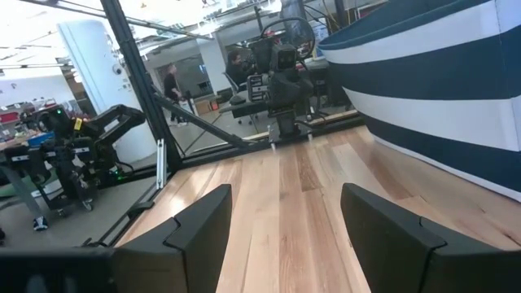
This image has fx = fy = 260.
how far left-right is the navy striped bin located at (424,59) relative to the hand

right by 176 mm

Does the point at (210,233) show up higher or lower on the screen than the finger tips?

lower

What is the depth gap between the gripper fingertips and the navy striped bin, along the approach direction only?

222 mm

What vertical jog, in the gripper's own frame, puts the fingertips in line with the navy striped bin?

up by 45 mm

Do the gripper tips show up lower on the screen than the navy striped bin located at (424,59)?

yes

